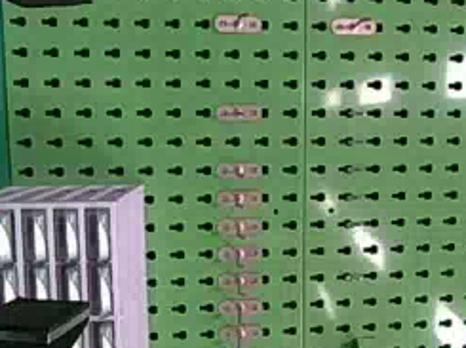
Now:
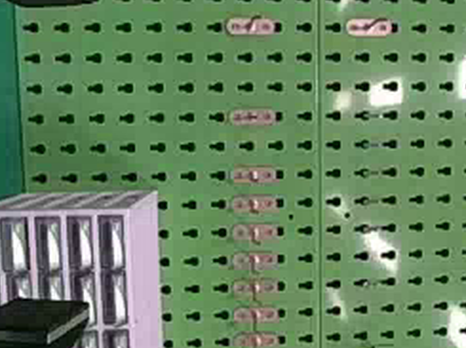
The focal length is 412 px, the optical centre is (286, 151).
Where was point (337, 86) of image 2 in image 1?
[322, 84]
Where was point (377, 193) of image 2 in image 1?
[360, 189]
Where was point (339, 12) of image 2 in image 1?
[325, 11]
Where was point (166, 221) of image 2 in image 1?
[152, 215]
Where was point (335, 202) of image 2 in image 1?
[319, 198]
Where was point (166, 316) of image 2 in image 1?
[152, 309]
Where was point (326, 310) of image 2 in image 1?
[309, 303]
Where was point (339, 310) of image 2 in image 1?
[322, 303]
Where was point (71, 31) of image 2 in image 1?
[58, 25]
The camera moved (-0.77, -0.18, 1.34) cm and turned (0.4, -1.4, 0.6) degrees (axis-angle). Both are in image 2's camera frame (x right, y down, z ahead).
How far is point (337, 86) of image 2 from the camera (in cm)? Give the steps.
Match in image 1: (322, 84)
Lens distortion: small
Without the rotation = (322, 84) rotated by (-0.4, 1.4, -0.6) degrees = (331, 86)
Parallax in x = 331 - 337 = -6 px, too small to triangulate
Depth ≈ 72.6 cm
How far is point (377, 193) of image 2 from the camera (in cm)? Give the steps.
Match in image 1: (360, 189)
Lens distortion: small
Without the rotation = (360, 189) rotated by (-0.4, 1.4, -0.6) degrees = (371, 191)
Parallax in x = 371 - 377 = -6 px, too small to triangulate
Depth ≈ 72.0 cm
